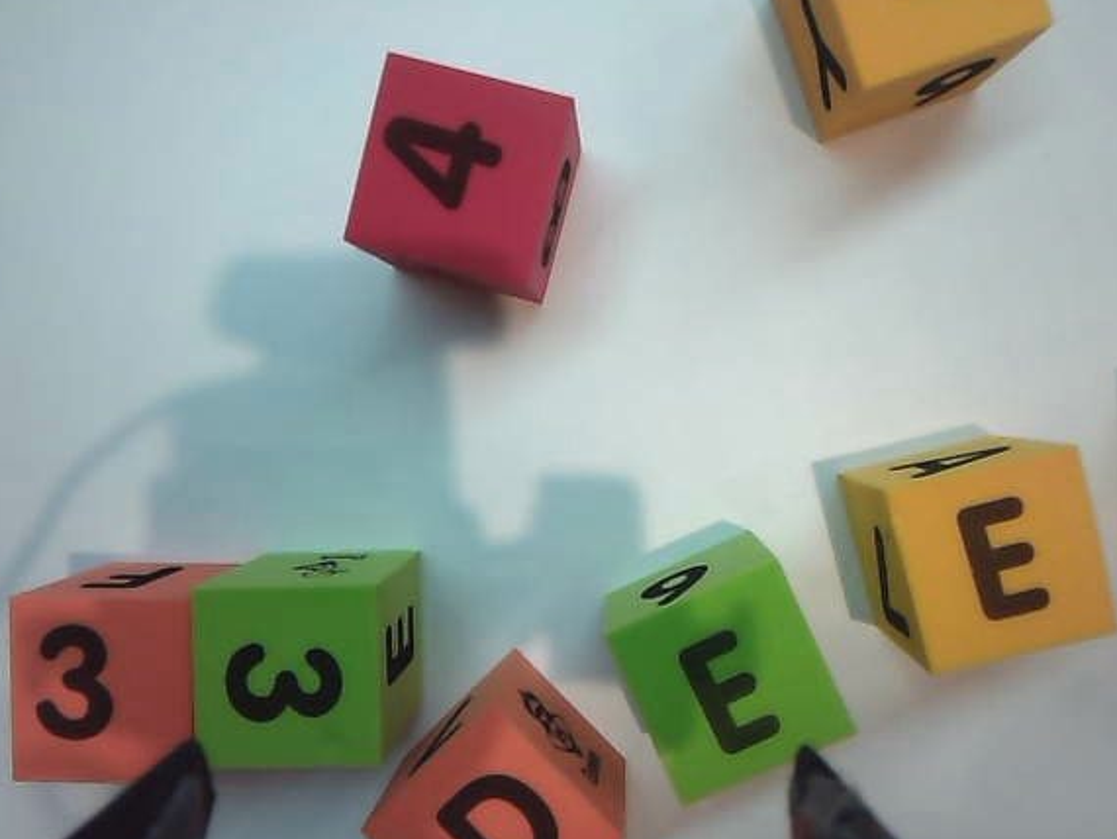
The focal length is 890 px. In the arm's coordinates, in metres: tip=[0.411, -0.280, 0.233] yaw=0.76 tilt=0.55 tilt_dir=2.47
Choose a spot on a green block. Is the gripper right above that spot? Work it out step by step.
Green block: pixel (710, 636)
Going straight down, the gripper lands at: (599, 561)
Offset right in the picture ≈ 0.032 m
Offset up in the picture ≈ -0.013 m
Picture right, in the arm's axes = (cos(yaw), sin(yaw)) = (cos(0.76), sin(0.76)) = (0.725, 0.689)
Picture up, in the arm's axes = (-sin(yaw), cos(yaw)) = (-0.689, 0.725)
Move = offset right × picture right + offset up × picture up = 0.032 × (0.725, 0.689) + (-0.013) × (-0.689, 0.725) = (0.032, 0.013) m
New position = tip + move = (0.411, -0.280) + (0.032, 0.013) = (0.443, -0.267) m
Distance to move = √(0.032² + 0.013²) = 0.035 m
Lined up (within 0.02 m)? 0.035 ≥ 0.02, so no
